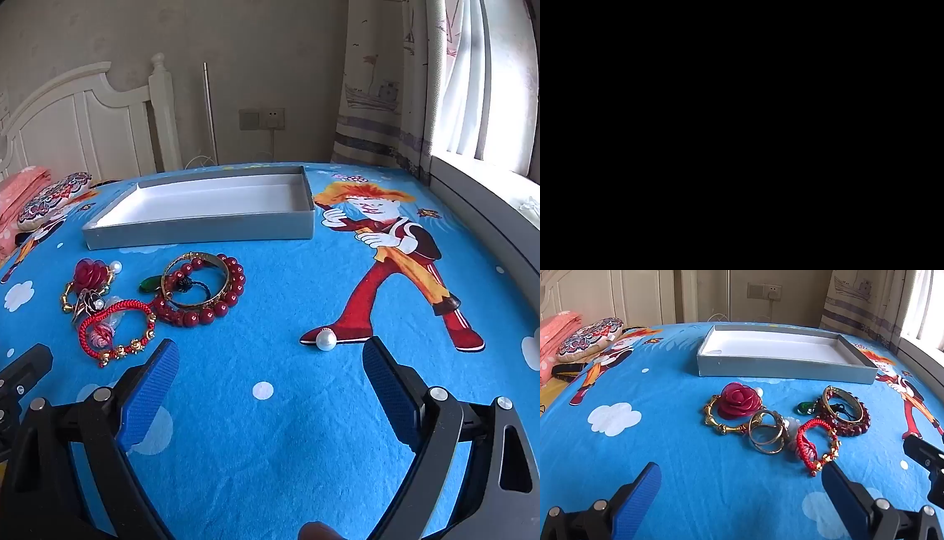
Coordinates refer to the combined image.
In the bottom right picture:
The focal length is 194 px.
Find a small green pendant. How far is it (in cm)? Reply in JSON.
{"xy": [805, 407], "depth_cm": 22.1}
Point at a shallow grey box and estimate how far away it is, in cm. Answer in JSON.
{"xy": [786, 366], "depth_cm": 26.6}
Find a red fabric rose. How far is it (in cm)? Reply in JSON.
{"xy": [738, 399], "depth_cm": 20.7}
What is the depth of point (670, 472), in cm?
15.8
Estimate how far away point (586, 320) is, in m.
0.870
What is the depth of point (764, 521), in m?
0.127
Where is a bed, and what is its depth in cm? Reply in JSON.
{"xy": [686, 485], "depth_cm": 14.9}
